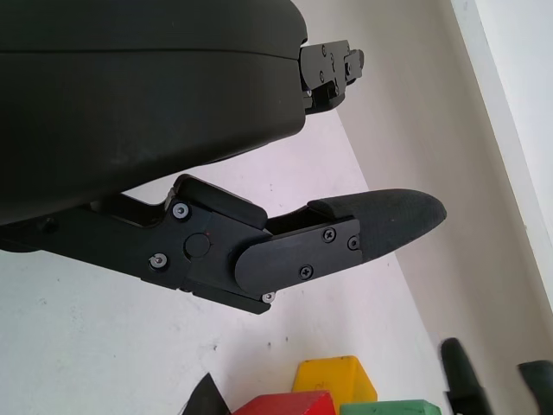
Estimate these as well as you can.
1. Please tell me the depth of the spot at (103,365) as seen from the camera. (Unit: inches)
5.5 inches
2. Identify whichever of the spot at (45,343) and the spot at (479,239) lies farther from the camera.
The spot at (479,239)
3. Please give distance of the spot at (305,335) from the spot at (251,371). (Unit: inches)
3.5 inches
